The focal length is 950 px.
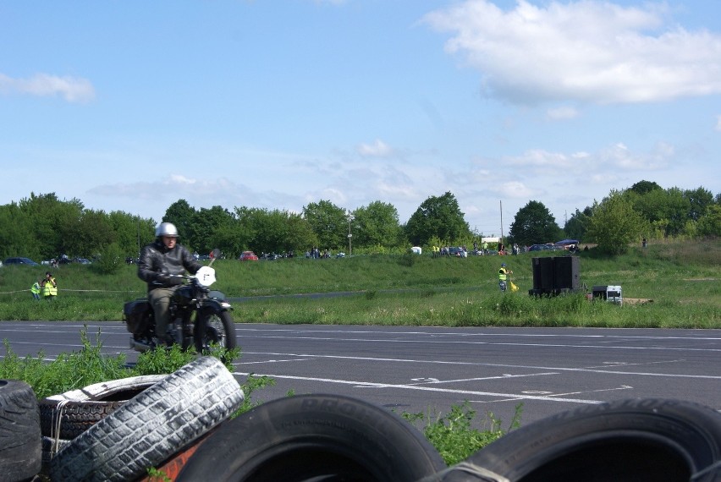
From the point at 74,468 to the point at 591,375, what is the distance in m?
8.24

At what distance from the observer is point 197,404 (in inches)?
197

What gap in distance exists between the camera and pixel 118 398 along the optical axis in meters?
6.33

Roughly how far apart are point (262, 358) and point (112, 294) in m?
45.4

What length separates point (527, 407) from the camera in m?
9.20

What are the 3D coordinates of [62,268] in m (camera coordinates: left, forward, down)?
(22.71, 72.38, 2.09)

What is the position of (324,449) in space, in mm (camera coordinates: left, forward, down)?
(151, 3986, 875)

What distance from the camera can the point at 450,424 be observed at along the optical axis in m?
6.35

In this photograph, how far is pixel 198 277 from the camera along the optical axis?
11781 millimetres

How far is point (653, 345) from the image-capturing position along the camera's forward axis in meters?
16.3

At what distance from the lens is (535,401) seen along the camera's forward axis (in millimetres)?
9562

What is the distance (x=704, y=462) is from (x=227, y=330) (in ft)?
28.5

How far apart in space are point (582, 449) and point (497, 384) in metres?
7.66

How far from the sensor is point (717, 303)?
31.2 meters

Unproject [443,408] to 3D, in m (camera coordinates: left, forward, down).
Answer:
(-0.79, 9.14, 1.62)

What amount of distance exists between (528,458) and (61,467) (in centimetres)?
265

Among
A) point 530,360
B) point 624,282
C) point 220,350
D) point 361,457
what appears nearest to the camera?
point 361,457

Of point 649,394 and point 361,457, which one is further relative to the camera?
point 649,394

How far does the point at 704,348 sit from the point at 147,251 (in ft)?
29.7

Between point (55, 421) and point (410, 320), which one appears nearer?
point (55, 421)

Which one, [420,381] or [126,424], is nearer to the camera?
[126,424]

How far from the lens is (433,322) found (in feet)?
81.0

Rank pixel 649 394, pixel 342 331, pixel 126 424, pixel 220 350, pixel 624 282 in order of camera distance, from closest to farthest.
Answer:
1. pixel 126 424
2. pixel 220 350
3. pixel 649 394
4. pixel 342 331
5. pixel 624 282
